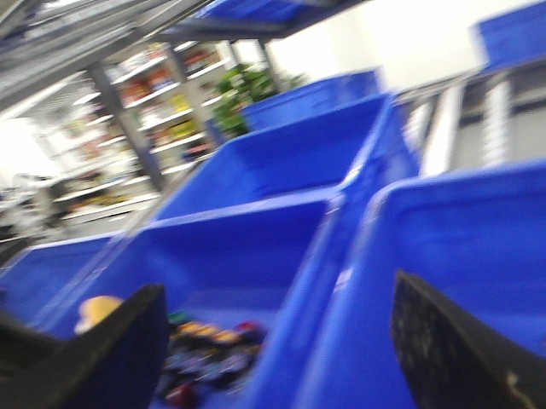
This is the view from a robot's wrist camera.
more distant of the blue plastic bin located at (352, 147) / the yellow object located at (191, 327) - The blue plastic bin
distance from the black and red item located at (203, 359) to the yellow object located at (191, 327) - 7.3 cm
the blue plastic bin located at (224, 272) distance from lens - 73.0 cm
